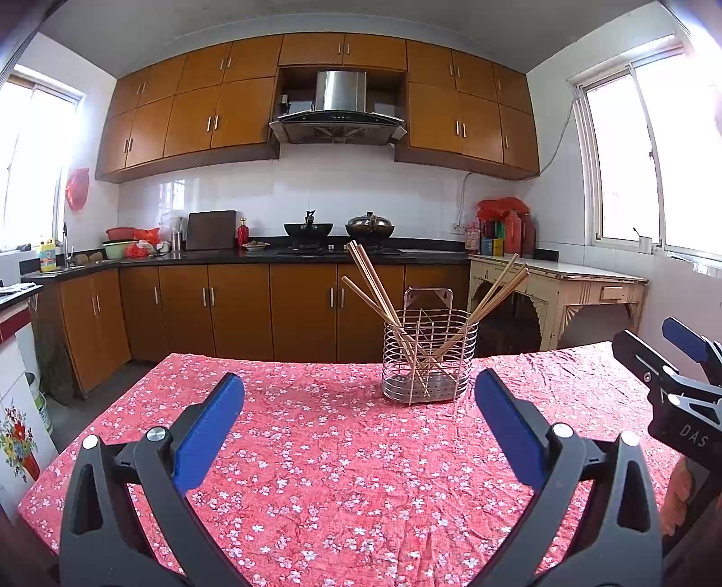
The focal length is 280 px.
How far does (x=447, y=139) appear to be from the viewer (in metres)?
1.59

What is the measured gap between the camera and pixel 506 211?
5.976 ft

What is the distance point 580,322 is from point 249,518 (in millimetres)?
1976

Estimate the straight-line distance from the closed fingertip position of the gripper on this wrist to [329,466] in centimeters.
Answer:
21.2

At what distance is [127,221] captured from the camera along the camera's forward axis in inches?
69.91

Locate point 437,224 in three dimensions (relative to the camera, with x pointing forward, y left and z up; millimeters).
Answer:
(2079, -602, 542)

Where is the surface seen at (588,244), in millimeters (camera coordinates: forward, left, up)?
(1337, -1474, 314)

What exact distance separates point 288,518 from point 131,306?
1.89 m

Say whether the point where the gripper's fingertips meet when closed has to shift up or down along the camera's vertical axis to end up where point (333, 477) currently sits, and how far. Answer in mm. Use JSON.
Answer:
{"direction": "down", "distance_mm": 162}

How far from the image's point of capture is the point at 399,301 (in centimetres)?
157.5

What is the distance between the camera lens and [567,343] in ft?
4.96

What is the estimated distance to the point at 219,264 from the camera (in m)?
1.42

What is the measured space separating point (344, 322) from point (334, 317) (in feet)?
0.23

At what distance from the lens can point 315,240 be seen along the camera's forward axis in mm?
1687

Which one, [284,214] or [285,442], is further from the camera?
[284,214]

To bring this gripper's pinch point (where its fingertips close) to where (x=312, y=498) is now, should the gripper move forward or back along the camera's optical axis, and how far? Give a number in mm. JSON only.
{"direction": "forward", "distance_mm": 88}

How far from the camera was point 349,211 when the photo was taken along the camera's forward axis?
1989mm

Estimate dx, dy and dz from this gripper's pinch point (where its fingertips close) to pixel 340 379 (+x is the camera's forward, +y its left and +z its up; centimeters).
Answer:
(34.3, 3.4, -11.6)

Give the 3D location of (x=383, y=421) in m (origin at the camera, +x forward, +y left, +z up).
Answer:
(0.357, -0.032, -0.177)

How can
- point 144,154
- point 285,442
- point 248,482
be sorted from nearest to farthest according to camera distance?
point 248,482, point 285,442, point 144,154

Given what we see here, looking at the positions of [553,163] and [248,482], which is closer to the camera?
[248,482]

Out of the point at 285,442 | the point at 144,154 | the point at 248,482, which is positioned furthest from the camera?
the point at 144,154

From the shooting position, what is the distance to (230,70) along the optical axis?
4.344 ft

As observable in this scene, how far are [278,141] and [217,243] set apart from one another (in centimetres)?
87.2

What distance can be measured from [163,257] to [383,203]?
1623 millimetres

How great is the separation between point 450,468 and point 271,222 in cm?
197.8

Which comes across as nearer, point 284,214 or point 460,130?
point 460,130
